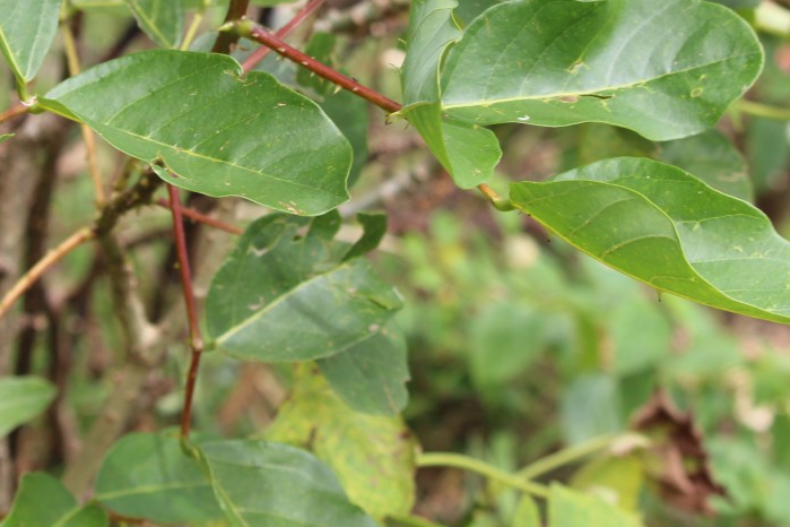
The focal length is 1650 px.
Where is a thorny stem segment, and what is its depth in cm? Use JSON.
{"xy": [188, 309], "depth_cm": 45.1}
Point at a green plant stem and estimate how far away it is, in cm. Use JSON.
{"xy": [315, 66], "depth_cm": 39.9}
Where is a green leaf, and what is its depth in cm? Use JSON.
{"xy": [686, 241], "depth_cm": 37.5}
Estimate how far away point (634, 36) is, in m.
0.401
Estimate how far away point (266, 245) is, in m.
0.465
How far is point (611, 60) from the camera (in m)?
0.399
